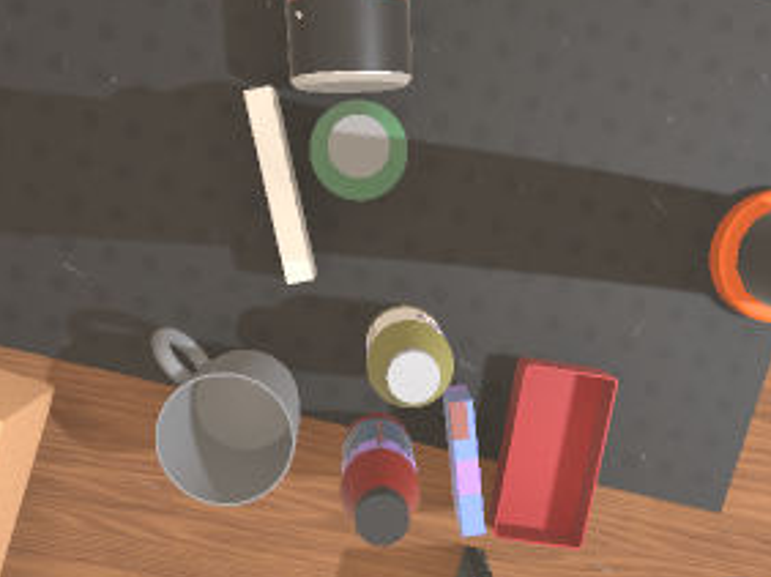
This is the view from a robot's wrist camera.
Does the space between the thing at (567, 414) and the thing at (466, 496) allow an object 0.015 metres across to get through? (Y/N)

N

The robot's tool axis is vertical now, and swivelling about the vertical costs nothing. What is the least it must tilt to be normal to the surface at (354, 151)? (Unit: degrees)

0

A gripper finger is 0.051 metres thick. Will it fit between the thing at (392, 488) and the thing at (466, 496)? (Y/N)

N

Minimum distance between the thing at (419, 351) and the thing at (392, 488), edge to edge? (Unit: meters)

0.025

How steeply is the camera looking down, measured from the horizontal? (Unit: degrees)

84

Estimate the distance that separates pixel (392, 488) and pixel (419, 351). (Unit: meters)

0.079

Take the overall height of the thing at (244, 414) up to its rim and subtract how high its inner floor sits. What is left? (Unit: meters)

0.100

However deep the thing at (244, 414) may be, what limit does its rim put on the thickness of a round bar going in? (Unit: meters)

0.077

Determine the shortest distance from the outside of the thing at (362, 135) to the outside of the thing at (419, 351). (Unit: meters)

0.075

